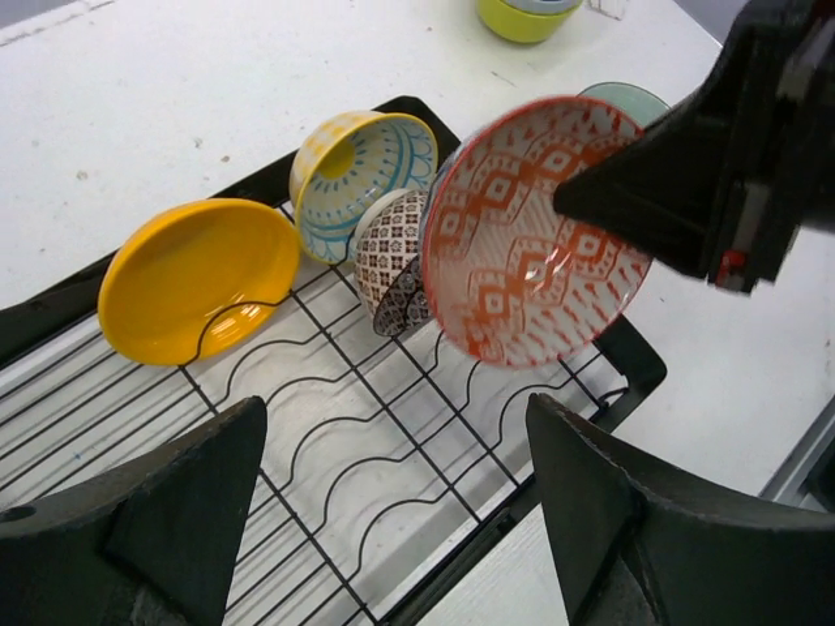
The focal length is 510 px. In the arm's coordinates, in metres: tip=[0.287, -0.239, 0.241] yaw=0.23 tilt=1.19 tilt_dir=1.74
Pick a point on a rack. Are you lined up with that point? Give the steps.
Rack: pixel (328, 484)
Going straight down, the gripper lands at: (362, 458)
Error right in the picture ≈ -0.023 m
Error up in the picture ≈ -0.018 m
Picture right, in the arm's axes = (cos(yaw), sin(yaw)) = (cos(0.23), sin(0.23)) = (0.974, 0.228)
Picture up, in the arm's axes = (-sin(yaw), cos(yaw)) = (-0.228, 0.974)
Move = error right × picture right + error up × picture up = -0.023 × (0.974, 0.228) + (-0.018) × (-0.228, 0.974) = (-0.018, -0.023) m
Target = tip + move = (0.287, -0.239) + (-0.018, -0.023) = (0.269, -0.262) m
Length of the move = √((-0.018)² + (-0.023)²) = 0.029 m
Lined up (within 0.02 m)? 0.029 ≥ 0.02, so no
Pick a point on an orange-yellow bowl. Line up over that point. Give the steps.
Orange-yellow bowl: pixel (197, 277)
Going straight down, the gripper lands at: (362, 458)
Error right in the picture ≈ -0.113 m
Error up in the picture ≈ 0.108 m
Picture right, in the arm's axes = (cos(yaw), sin(yaw)) = (cos(0.23), sin(0.23)) = (0.974, 0.228)
Picture up, in the arm's axes = (-sin(yaw), cos(yaw)) = (-0.228, 0.974)
Move = error right × picture right + error up × picture up = -0.113 × (0.974, 0.228) + 0.108 × (-0.228, 0.974) = (-0.135, 0.079) m
Target = tip + move = (0.287, -0.239) + (-0.135, 0.079) = (0.152, -0.160) m
Length of the move = √((-0.135)² + 0.079²) = 0.156 m
Already lined up (within 0.02 m)? 0.156 ≥ 0.02, so no
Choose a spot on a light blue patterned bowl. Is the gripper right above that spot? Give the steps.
Light blue patterned bowl: pixel (367, 176)
Going straight down, the gripper lands at: (362, 458)
Error right in the picture ≈ -0.006 m
Error up in the picture ≈ 0.210 m
Picture right, in the arm's axes = (cos(yaw), sin(yaw)) = (cos(0.23), sin(0.23)) = (0.974, 0.228)
Picture up, in the arm's axes = (-sin(yaw), cos(yaw)) = (-0.228, 0.974)
Move = error right × picture right + error up × picture up = -0.006 × (0.974, 0.228) + 0.210 × (-0.228, 0.974) = (-0.054, 0.203) m
Target = tip + move = (0.287, -0.239) + (-0.054, 0.203) = (0.233, -0.036) m
Length of the move = √((-0.054)² + 0.203²) = 0.210 m
Lined up (within 0.02 m)? 0.210 ≥ 0.02, so no
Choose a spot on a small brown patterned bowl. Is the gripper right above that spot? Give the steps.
Small brown patterned bowl: pixel (394, 261)
Going straight down, the gripper lands at: (362, 458)
Error right in the picture ≈ 0.010 m
Error up in the picture ≈ 0.103 m
Picture right, in the arm's axes = (cos(yaw), sin(yaw)) = (cos(0.23), sin(0.23)) = (0.974, 0.228)
Picture up, in the arm's axes = (-sin(yaw), cos(yaw)) = (-0.228, 0.974)
Move = error right × picture right + error up × picture up = 0.010 × (0.974, 0.228) + 0.103 × (-0.228, 0.974) = (-0.014, 0.103) m
Target = tip + move = (0.287, -0.239) + (-0.014, 0.103) = (0.273, -0.136) m
Length of the move = √((-0.014)² + 0.103²) = 0.104 m
Lined up (within 0.02 m)? 0.104 ≥ 0.02, so no
